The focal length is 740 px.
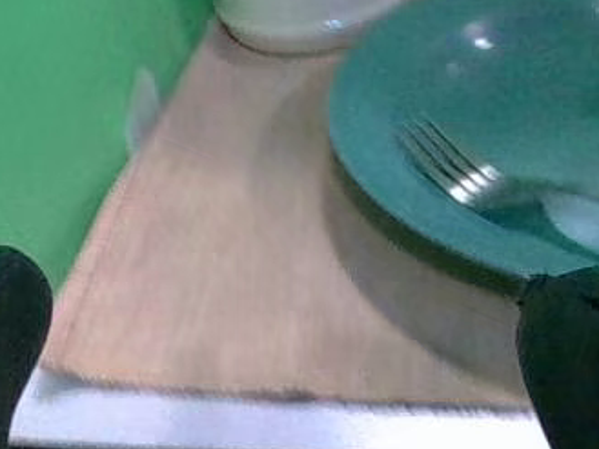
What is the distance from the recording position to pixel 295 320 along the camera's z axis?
0.269 metres

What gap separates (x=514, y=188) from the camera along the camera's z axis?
0.295m

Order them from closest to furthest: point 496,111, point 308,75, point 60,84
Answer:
point 60,84 → point 496,111 → point 308,75

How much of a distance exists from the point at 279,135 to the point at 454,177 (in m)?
0.091

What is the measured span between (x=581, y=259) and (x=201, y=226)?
145 mm

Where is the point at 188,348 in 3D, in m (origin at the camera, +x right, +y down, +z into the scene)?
(-0.040, 0.045, 0.266)

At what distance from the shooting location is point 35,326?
93mm

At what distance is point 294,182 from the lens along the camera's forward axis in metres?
0.325

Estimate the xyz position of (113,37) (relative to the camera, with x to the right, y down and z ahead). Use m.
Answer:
(-0.084, -0.085, 0.331)

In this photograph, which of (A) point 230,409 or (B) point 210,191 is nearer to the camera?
(A) point 230,409

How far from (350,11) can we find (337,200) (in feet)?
0.442

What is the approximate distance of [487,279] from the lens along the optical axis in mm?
270

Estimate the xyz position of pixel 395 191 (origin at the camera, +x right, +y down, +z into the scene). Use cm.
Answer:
(3.4, -1.2, 27.5)

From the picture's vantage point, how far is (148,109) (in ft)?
1.198

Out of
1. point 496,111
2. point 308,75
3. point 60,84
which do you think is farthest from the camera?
point 308,75

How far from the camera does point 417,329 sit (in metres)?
0.260

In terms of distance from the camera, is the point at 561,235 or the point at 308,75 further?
the point at 308,75

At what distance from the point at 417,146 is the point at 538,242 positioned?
0.232 feet

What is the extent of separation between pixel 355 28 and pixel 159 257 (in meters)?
0.180

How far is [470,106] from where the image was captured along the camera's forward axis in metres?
0.338

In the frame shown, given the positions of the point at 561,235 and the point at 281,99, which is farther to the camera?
the point at 281,99

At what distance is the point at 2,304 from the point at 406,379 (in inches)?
7.25

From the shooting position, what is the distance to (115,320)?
0.278 meters
